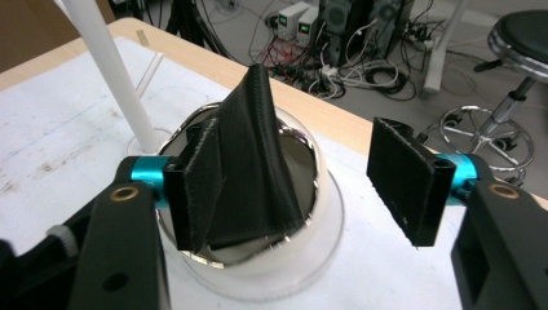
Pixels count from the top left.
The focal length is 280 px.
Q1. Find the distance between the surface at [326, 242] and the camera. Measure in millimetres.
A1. 251 mm.

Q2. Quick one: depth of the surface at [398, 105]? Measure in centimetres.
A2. 133.9 cm.

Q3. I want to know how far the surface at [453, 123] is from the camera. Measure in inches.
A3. 46.1 in.

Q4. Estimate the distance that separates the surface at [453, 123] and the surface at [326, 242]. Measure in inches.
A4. 46.4 in.

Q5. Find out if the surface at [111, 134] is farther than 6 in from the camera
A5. Yes.

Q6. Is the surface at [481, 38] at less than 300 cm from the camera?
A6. Yes.

